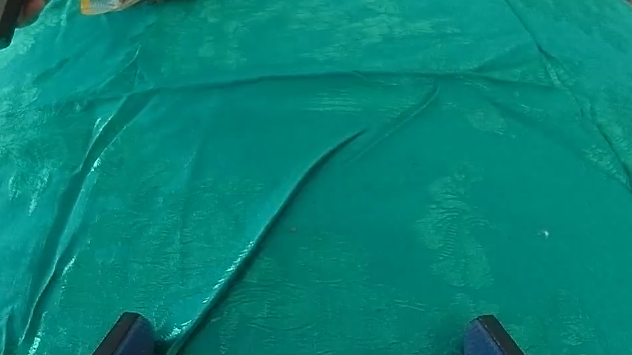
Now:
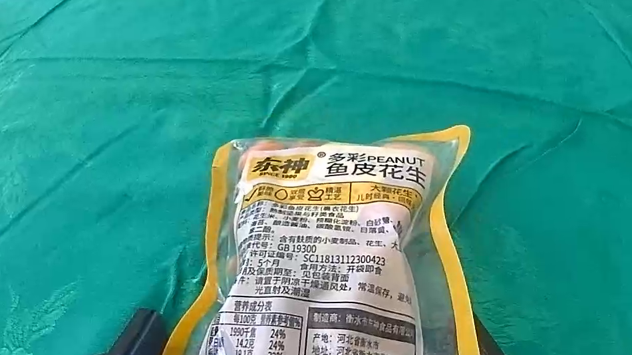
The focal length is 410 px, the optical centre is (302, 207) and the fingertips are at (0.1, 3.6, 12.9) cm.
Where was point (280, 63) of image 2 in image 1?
[103, 96]
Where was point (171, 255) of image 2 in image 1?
[2, 317]
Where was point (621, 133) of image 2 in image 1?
[496, 90]
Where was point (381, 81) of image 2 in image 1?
[199, 91]
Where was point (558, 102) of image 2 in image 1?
[414, 70]
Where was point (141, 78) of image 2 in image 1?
out of view
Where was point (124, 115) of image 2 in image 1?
out of view
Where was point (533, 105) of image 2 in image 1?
[382, 80]
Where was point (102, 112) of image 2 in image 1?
out of view
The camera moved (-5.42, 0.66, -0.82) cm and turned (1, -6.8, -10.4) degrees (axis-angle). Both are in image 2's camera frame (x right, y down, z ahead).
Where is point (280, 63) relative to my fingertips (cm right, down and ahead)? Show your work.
In image 1: (103, 96)
Lens distortion: too large to triangulate
Depth by eye ≈ 20.5 cm
Right of the camera ≈ -1.2 cm
Down from the camera ≈ -7.5 cm
From the fingertips = (right, down, depth) − fingertips = (-1.2, -7.5, 20.5) − (0.1, 3.6, 12.9) = (-1.3, -11.1, 7.6) cm
Is that point where the fingertips would close? no
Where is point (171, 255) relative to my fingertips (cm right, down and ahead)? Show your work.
In image 1: (2, 317)
Lens distortion: too large to triangulate
Depth by eye ≈ 13.4 cm
Right of the camera = (x − centre x) × depth / focal length = (171 − 302) × 13.4 / 410 = -4.3 cm
Down from the camera = (y − centre y) × depth / focal length = (255 − 207) × 13.4 / 410 = 1.6 cm
From the fingertips = (right, down, depth) − fingertips = (-4.3, 1.6, 13.4) − (0.1, 3.6, 12.9) = (-4.4, -2.0, 0.5) cm
Is that point where the fingertips would close? maybe
